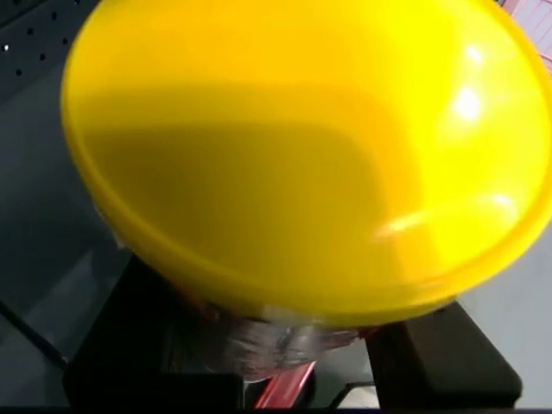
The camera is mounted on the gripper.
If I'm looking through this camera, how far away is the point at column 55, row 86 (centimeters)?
30.6 cm
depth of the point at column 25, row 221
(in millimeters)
254 mm
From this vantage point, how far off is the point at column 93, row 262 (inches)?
9.7 in
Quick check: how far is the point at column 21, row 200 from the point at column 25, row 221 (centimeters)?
1.8 cm
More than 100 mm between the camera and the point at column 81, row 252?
Yep
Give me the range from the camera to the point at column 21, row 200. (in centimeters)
26.0 cm
